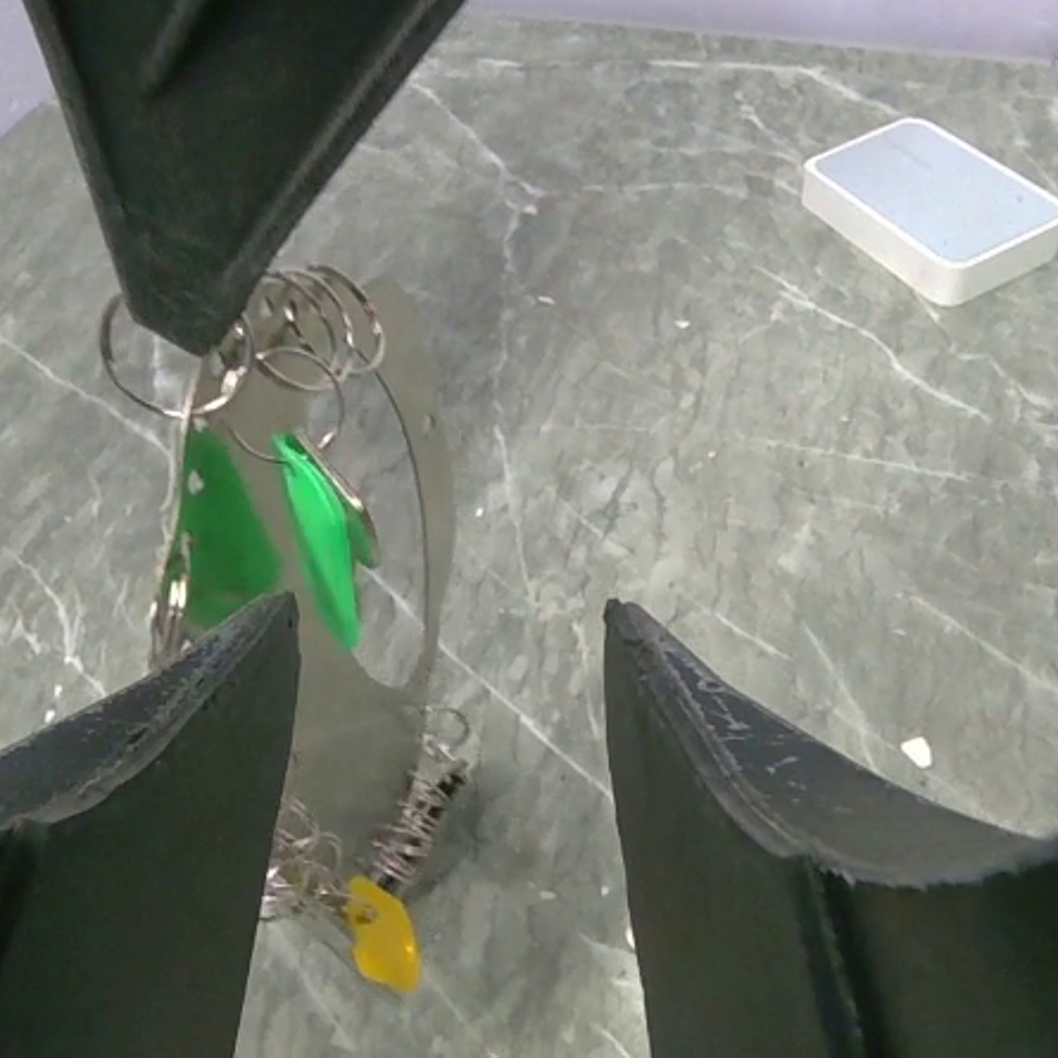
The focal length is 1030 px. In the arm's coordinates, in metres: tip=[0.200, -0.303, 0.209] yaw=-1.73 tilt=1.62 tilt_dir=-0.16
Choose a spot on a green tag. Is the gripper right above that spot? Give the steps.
Green tag: at (238, 569)
Spot straight below the gripper: (574, 1009)
Gap right in the picture ≈ -0.037 m
Gap up in the picture ≈ 0.015 m
Picture right, in the arm's axes = (cos(yaw), sin(yaw)) = (cos(-1.73), sin(-1.73)) = (-0.159, -0.987)
Picture up, in the arm's axes = (-sin(yaw), cos(yaw)) = (0.987, -0.159)
Move = gap right × picture right + gap up × picture up = -0.037 × (-0.159, -0.987) + 0.015 × (0.987, -0.159) = (0.021, 0.034) m
Target = tip + move = (0.200, -0.303) + (0.021, 0.034) = (0.221, -0.269) m
Length of the move = √(0.021² + 0.034²) = 0.040 m
Lined up (within 0.02 m)? 0.040 ≥ 0.02, so no
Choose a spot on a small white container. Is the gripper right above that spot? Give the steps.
Small white container: at (911, 191)
Spot straight below the gripper: (574, 1009)
Gap right in the picture ≈ 0.172 m
Gap up in the picture ≈ 0.333 m
Picture right, in the arm's axes = (cos(yaw), sin(yaw)) = (cos(-1.73), sin(-1.73)) = (-0.159, -0.987)
Picture up, in the arm's axes = (-sin(yaw), cos(yaw)) = (0.987, -0.159)
Move = gap right × picture right + gap up × picture up = 0.172 × (-0.159, -0.987) + 0.333 × (0.987, -0.159) = (0.301, -0.223) m
Target = tip + move = (0.200, -0.303) + (0.301, -0.223) = (0.501, -0.526) m
Length of the move = √(0.301² + (-0.223)²) = 0.375 m
Lined up (within 0.02 m)? 0.375 ≥ 0.02, so no
